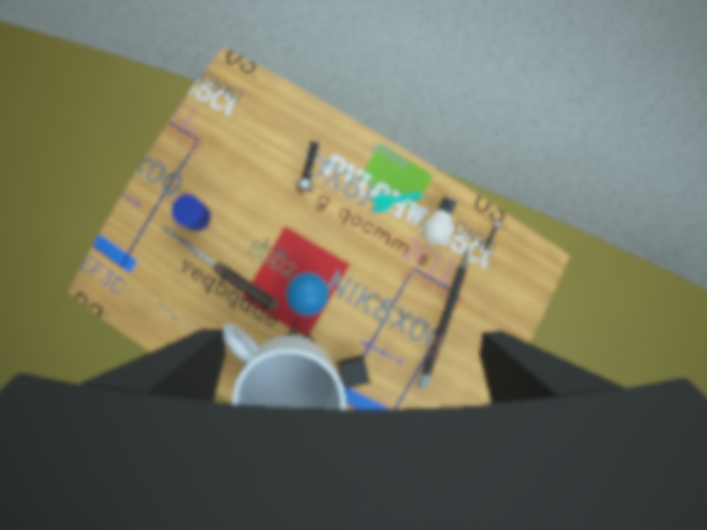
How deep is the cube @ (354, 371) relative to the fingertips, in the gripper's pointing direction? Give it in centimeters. 23.8cm
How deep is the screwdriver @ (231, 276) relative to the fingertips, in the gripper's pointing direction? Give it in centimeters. 27.0cm
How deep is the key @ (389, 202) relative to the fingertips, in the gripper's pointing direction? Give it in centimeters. 32.5cm
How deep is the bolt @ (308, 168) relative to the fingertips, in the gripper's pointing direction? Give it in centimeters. 31.9cm
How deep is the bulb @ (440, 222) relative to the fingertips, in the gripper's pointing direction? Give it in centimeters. 30.3cm
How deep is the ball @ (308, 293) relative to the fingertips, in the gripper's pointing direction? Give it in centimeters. 24.8cm
